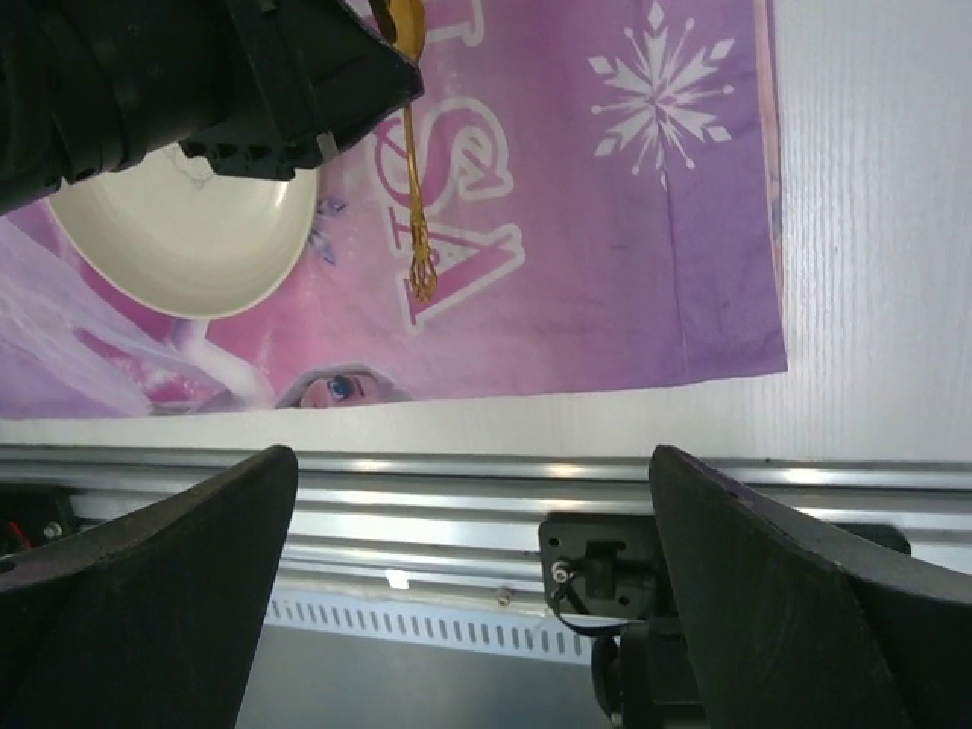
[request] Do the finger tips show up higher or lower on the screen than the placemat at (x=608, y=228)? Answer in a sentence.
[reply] In the image, the finger tips appear lower than the placemat at (x=608, y=228).
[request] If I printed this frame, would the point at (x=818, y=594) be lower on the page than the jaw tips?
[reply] Yes.
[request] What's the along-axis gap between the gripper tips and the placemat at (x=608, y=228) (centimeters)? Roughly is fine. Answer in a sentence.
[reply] Looking down the gripper's axis, the fingertips are behind the placemat at (x=608, y=228) by 17 cm.
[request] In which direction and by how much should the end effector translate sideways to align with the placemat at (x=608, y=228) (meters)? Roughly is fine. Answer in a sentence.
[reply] The arm's lateral step to align the jaws with the placemat at (x=608, y=228) is 0.07 m to the right.
